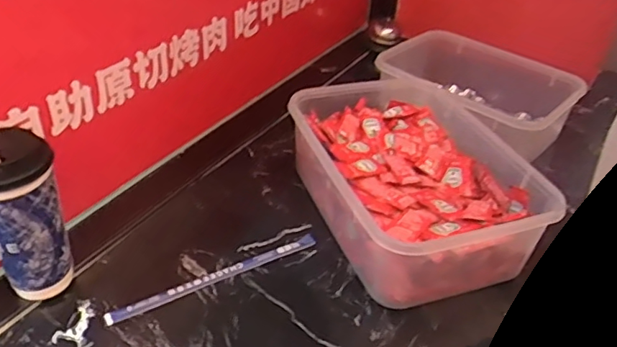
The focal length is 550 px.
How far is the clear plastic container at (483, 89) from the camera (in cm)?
95.7
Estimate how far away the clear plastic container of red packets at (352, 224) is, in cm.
74.4
